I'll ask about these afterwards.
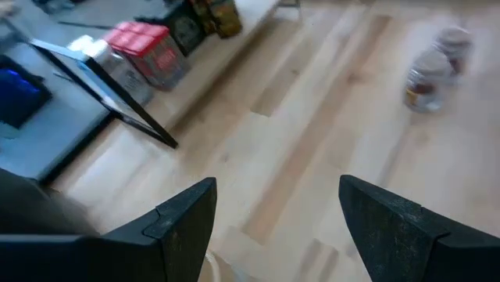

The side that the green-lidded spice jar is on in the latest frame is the right.
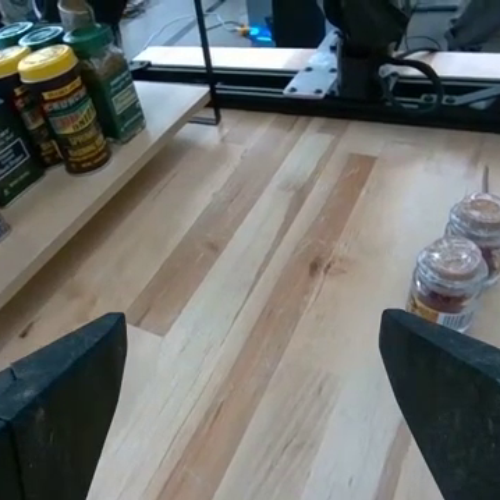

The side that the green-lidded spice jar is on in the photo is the left.
